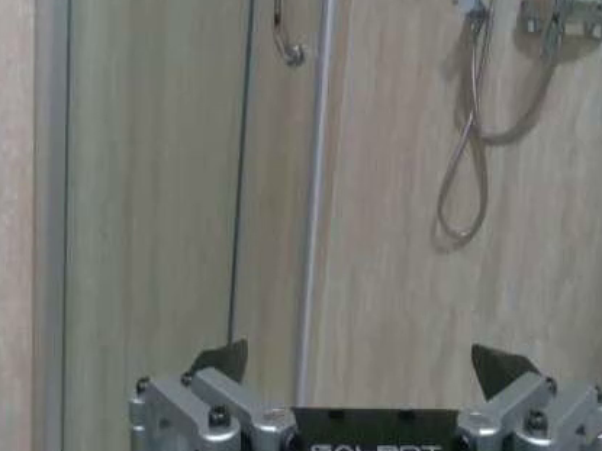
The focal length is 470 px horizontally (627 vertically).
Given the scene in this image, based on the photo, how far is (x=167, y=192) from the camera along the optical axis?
3.073 ft

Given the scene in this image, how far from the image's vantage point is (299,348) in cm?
59.9

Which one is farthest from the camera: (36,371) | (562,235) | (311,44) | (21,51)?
(562,235)

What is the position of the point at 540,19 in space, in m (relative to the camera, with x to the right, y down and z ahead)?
(0.564, -0.364, 1.062)

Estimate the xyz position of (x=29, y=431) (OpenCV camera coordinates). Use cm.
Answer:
(-45.1, 25.7, 83.8)

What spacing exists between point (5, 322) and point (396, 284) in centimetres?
94.4

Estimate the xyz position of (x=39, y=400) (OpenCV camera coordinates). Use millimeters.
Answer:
(-439, 221, 844)

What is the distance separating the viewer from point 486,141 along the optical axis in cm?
119.0

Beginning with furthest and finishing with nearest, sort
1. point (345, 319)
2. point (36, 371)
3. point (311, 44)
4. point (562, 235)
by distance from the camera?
point (345, 319) → point (562, 235) → point (36, 371) → point (311, 44)

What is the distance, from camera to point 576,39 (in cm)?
105.4

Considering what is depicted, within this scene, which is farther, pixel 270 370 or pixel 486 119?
pixel 270 370

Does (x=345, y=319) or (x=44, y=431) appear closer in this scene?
(x=44, y=431)

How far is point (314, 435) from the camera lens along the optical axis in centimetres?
14.8

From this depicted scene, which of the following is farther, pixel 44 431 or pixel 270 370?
pixel 270 370

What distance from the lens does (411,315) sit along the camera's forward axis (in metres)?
1.35

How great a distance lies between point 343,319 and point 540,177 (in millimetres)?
656

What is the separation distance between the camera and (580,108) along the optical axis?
106.3 cm

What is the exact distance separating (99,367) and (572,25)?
44.58 inches

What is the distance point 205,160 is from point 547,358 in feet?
2.95

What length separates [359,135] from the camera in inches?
54.91

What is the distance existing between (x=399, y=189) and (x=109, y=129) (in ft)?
2.59

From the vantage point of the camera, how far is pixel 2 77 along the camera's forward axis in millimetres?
720

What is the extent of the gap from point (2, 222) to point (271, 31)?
0.50 meters
